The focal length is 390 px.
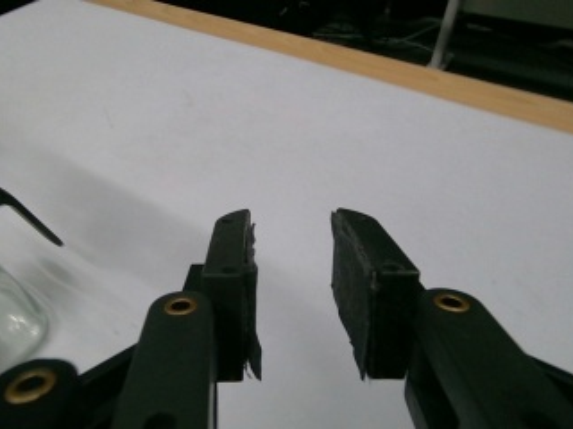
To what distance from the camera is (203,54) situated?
41.8cm

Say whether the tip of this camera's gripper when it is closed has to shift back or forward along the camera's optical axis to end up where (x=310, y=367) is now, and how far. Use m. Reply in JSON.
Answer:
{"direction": "forward", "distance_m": 0.089}

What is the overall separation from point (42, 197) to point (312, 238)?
20.1cm

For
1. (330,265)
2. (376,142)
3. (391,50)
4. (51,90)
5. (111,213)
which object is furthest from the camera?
(391,50)

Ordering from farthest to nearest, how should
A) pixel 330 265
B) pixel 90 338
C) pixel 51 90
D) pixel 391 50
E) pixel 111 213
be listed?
pixel 391 50 → pixel 51 90 → pixel 111 213 → pixel 330 265 → pixel 90 338

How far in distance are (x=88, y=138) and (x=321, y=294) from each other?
9.38 inches

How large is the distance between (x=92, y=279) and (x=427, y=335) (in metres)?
0.219

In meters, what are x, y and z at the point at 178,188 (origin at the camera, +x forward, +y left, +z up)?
(0.283, 0.080, 0.019)

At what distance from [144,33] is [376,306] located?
0.485 metres

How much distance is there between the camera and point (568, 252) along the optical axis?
25.5 cm

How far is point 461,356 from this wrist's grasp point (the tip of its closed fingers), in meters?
0.061

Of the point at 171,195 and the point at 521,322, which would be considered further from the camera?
the point at 171,195

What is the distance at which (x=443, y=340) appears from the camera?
0.062m

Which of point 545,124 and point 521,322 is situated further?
point 545,124

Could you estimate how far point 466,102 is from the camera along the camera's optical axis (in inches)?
14.34

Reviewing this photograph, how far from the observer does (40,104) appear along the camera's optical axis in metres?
0.356

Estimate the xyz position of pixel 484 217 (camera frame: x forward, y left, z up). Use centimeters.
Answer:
(27.2, -13.3, -0.2)

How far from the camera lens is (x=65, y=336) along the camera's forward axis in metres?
0.208

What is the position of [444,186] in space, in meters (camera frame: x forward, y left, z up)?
(0.291, -0.115, 0.020)

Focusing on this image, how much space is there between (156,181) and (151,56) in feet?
0.665

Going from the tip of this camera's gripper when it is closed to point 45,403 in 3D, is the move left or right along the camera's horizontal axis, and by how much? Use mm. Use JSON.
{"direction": "left", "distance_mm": 35}

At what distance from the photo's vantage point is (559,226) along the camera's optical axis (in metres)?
0.269

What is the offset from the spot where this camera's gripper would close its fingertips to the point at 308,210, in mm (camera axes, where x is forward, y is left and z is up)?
(159, -14, 10)

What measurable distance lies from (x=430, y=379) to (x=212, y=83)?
1.188 ft

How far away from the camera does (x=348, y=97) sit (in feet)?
1.195

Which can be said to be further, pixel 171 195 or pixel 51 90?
pixel 51 90

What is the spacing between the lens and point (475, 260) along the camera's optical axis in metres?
0.248
